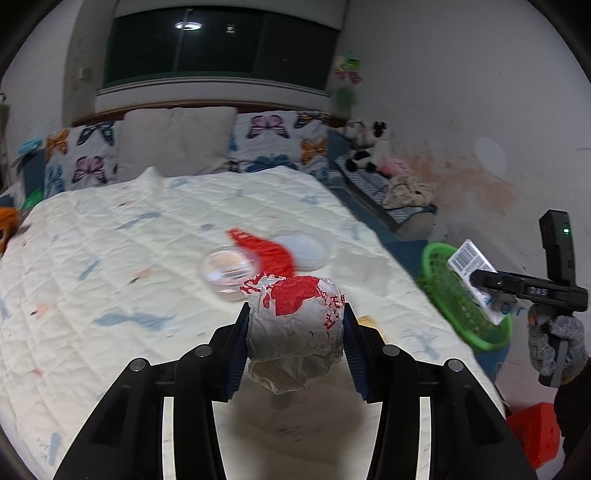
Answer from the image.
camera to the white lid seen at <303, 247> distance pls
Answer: 13 inches
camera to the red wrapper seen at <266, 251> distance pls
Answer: 10 inches
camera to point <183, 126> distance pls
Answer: 34 inches
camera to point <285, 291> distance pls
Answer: 4 inches
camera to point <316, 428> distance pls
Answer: 6 inches
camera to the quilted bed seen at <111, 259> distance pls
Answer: 10 inches
